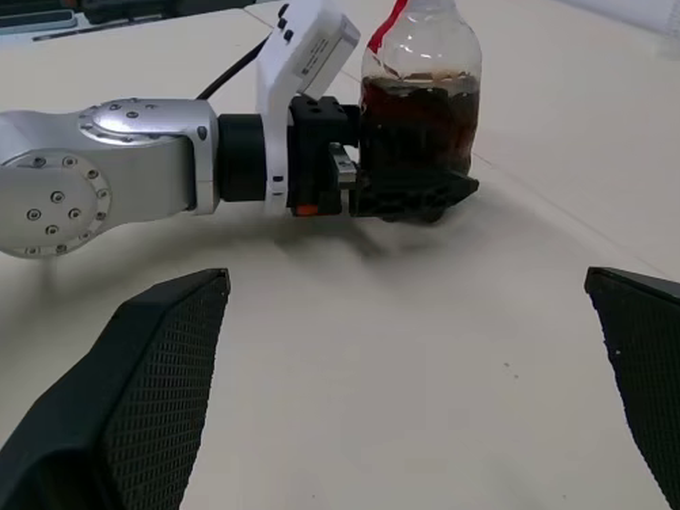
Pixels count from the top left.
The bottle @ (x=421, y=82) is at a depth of 26.9 cm.
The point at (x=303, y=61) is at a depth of 24.8 cm.
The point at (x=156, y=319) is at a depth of 7.3 cm.
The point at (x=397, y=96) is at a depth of 27.2 cm.
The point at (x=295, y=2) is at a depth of 25.7 cm.
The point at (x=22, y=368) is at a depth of 26.0 cm.
